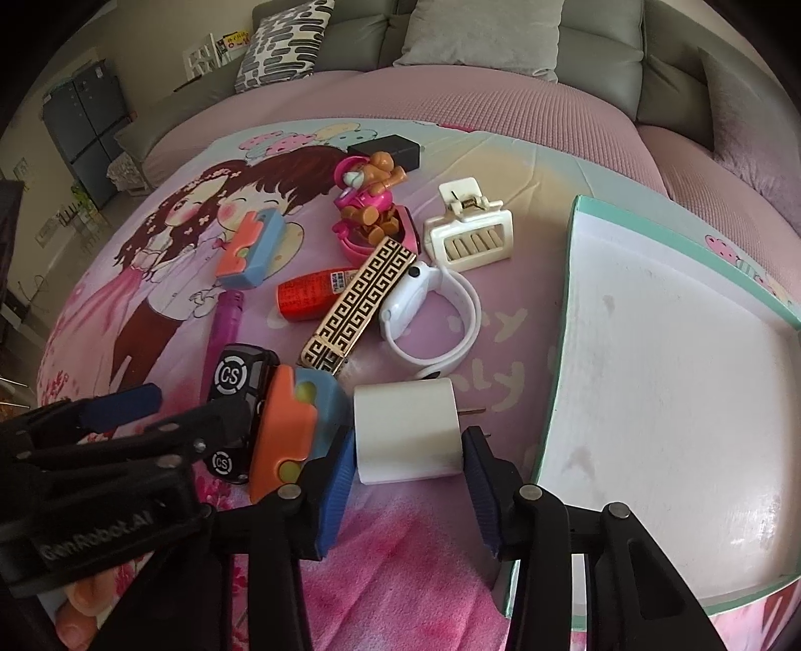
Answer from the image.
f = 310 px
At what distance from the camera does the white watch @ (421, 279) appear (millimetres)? 145
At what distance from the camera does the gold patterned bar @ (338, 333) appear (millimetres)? 147
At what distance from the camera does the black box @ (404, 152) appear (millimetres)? 218
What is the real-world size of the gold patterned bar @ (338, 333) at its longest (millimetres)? 77
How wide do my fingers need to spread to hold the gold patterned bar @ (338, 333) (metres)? 0.02
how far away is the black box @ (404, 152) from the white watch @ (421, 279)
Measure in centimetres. 15
